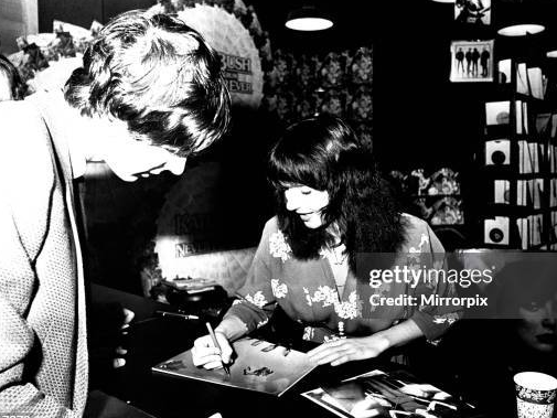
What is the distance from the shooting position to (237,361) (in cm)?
146

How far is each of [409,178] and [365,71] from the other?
1.15 metres

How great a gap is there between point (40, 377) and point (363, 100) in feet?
13.8

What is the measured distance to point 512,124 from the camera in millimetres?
4539

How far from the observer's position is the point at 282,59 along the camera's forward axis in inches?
176

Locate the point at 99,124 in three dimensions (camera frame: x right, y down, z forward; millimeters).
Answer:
(-406, -193, 1087)

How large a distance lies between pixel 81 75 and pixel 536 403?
123 cm

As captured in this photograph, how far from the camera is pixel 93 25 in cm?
314

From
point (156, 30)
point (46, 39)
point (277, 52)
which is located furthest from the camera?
point (277, 52)

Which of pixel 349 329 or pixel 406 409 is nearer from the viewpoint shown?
pixel 406 409

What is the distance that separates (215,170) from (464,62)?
8.29 feet

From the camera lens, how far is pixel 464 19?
330 centimetres

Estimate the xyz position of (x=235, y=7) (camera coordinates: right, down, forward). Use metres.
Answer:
(-0.37, -1.73, 4.05)

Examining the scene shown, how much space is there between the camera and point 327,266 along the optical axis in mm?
2016

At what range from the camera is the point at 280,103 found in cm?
448

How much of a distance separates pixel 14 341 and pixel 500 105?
4.75 metres

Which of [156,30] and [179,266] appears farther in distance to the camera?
[179,266]

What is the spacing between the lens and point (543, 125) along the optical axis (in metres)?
5.56

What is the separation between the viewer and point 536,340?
1329 mm

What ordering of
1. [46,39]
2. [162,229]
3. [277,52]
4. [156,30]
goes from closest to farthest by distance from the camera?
[156,30]
[46,39]
[162,229]
[277,52]

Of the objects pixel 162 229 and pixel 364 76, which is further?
pixel 364 76

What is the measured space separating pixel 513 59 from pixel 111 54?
493 centimetres

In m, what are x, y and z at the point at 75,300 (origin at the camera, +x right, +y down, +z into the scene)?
(-0.42, 0.19, 0.99)
